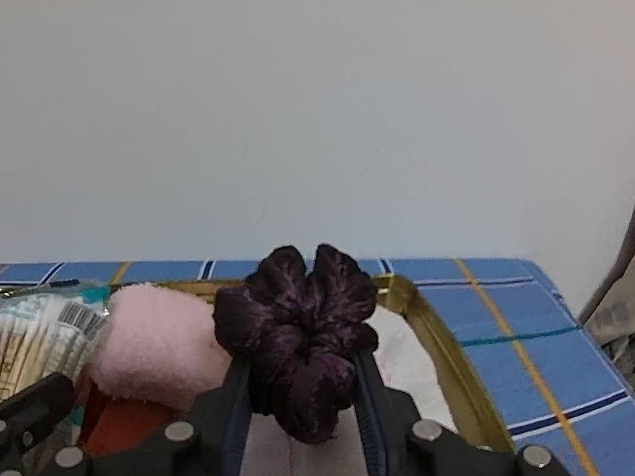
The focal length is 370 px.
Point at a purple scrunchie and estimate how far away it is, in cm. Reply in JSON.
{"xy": [302, 337], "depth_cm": 12.5}
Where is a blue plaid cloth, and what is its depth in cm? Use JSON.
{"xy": [542, 356], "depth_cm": 23.8}
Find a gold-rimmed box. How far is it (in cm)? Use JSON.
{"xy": [439, 331], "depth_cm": 19.2}
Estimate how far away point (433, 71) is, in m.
0.268
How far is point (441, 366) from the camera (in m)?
0.176
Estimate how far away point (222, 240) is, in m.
0.341
